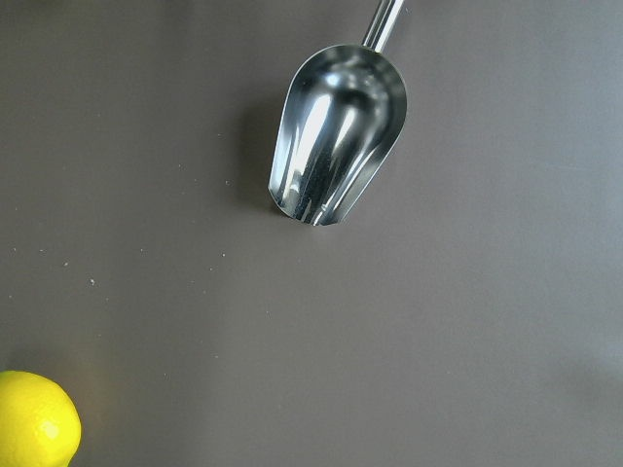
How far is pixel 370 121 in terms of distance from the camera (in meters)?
0.37

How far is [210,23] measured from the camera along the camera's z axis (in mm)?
399

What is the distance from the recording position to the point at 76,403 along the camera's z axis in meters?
0.38

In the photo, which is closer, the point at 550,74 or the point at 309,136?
the point at 309,136

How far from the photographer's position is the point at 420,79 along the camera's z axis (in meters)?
0.40

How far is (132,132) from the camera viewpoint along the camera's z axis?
39.2 centimetres

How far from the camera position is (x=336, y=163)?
37.6cm

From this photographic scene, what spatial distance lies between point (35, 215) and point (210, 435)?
241mm

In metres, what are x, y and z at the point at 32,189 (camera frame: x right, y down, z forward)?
(-0.242, -0.037, 0.387)

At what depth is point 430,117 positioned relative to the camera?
40.0 centimetres

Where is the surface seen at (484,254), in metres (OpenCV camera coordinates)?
(0.151, 0.020, 0.395)

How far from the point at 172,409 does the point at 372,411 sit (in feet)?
0.56

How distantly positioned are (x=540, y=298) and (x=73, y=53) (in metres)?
0.46

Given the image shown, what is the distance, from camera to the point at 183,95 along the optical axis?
0.40 m

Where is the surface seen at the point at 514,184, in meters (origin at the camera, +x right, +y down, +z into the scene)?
(0.179, -0.042, 0.399)

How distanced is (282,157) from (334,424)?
0.758ft

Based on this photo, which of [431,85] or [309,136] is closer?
[309,136]

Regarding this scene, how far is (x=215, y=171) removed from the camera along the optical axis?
392 mm

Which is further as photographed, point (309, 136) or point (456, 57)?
point (456, 57)

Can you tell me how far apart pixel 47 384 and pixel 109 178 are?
6.81 inches

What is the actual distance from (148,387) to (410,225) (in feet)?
0.87
